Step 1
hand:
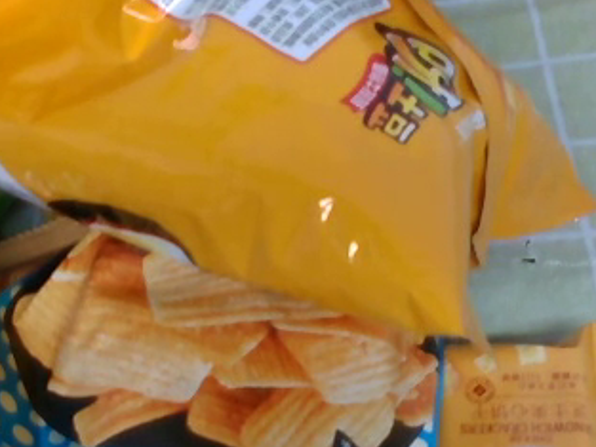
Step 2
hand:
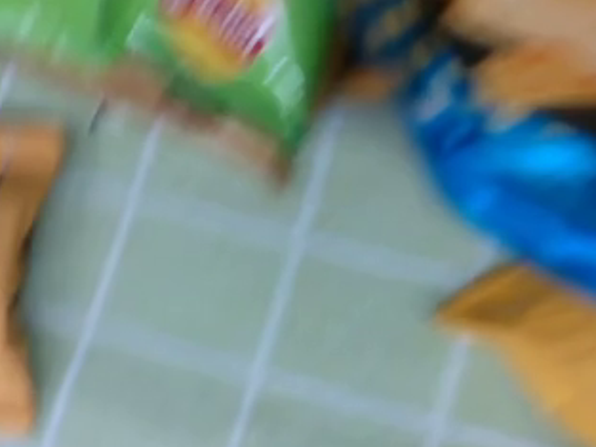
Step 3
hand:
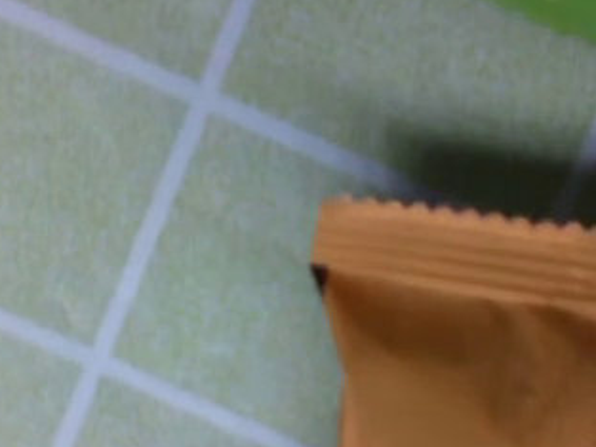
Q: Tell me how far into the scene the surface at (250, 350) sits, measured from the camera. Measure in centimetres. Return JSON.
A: {"answer_cm": 15.9}
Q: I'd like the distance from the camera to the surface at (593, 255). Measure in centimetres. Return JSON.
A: {"answer_cm": 14.1}
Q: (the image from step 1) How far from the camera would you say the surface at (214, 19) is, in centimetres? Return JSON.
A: {"answer_cm": 27.0}
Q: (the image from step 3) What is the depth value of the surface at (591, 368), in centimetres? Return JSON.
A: {"answer_cm": 14.0}
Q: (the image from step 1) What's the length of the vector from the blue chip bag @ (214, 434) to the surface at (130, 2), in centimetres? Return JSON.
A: {"answer_cm": 10.8}
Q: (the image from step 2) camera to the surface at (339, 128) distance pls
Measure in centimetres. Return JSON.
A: {"answer_cm": 31.8}
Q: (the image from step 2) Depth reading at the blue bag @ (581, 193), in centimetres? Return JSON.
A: {"answer_cm": 25.6}
